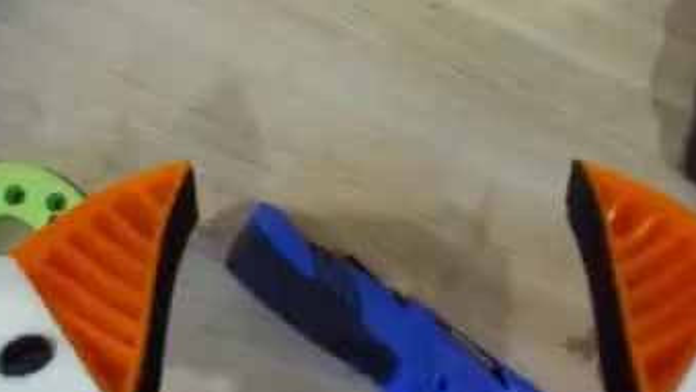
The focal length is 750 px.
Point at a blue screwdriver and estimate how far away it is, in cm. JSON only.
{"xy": [432, 370], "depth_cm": 37.3}
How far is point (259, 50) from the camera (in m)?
0.422
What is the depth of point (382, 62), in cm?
44.0
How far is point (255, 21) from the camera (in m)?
0.425
